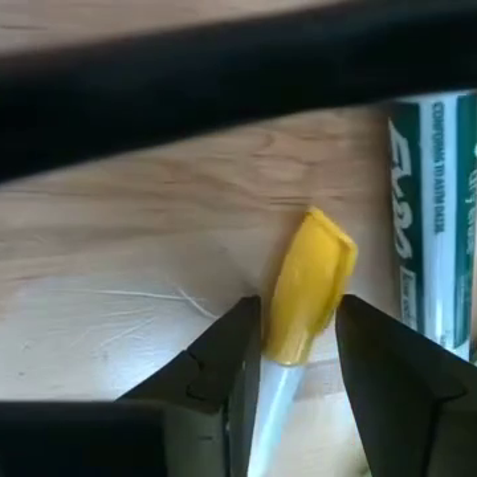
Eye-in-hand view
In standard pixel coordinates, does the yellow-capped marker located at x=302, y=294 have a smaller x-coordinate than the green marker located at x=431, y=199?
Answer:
yes
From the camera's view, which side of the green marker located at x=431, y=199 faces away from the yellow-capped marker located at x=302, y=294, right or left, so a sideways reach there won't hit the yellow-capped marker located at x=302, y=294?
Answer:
right
